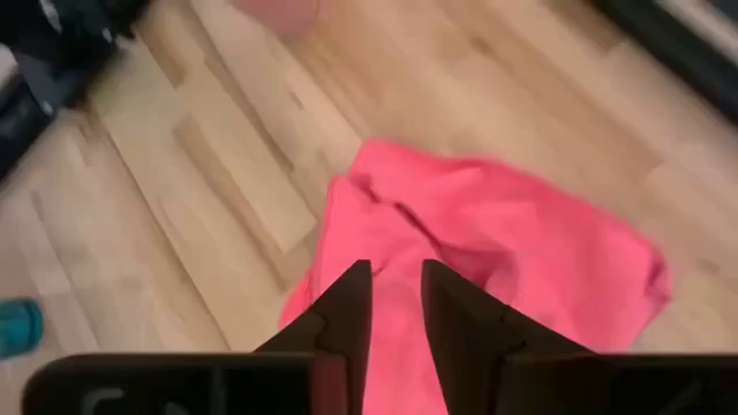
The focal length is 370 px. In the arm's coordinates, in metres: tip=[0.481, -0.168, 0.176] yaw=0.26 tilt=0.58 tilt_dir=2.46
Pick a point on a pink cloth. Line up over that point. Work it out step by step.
Pink cloth: at (496, 241)
Where the gripper would land: (465, 259)
Offset right in the picture: about 0.022 m
Offset up in the picture: about 0.013 m
Picture right, in the arm's axes = (cos(yaw), sin(yaw)) = (cos(0.26), sin(0.26)) = (0.966, 0.257)
Picture up, in the arm's axes = (-sin(yaw), cos(yaw)) = (-0.257, 0.966)
Move = offset right * picture right + offset up * picture up = 0.022 * (0.966, 0.257) + 0.013 * (-0.257, 0.966) = (0.018, 0.018) m
Goal = tip + move = (0.481, -0.168) + (0.018, 0.018) = (0.499, -0.150) m
Length of the move = sqrt(0.018^2 + 0.018^2) = 0.025 m
Lined up before the move (within 0.02 m)? 0.025 >= 0.02, so no
